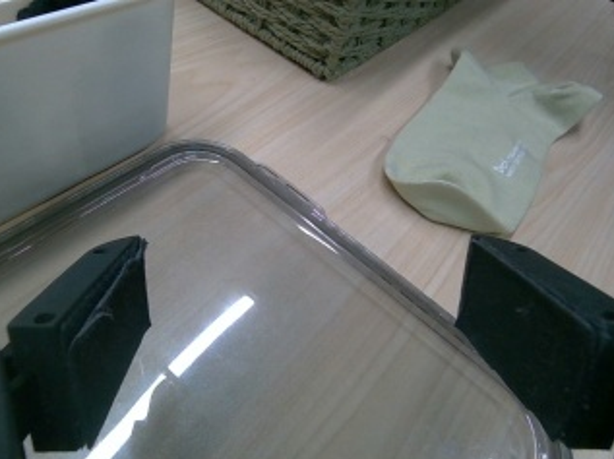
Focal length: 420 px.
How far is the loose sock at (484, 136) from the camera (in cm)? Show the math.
Actual size ≈ 7.8 cm
Opposite edges: (428, 98), (541, 174)
Apparent size = √((541 - 428)² + (174 - 98)²) = 136 px
Distance from the camera = focal length · actual size / apparent size = 420 · 7.8 / 136 = 24.1 cm
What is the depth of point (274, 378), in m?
0.145
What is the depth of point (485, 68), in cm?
28.5
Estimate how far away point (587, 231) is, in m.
0.217
